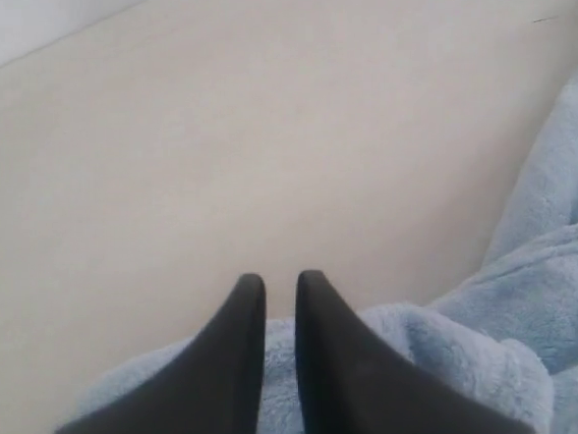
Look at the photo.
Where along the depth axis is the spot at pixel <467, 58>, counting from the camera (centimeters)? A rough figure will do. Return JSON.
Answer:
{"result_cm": 37}
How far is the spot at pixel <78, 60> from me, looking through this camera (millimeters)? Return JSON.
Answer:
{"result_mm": 435}
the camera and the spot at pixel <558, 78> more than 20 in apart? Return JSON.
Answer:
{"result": false}
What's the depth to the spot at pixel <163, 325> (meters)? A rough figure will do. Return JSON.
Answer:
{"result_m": 0.30}
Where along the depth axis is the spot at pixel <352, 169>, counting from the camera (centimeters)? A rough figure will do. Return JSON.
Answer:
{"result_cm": 33}
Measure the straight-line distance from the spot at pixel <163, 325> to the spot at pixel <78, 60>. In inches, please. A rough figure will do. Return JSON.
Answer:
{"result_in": 11}
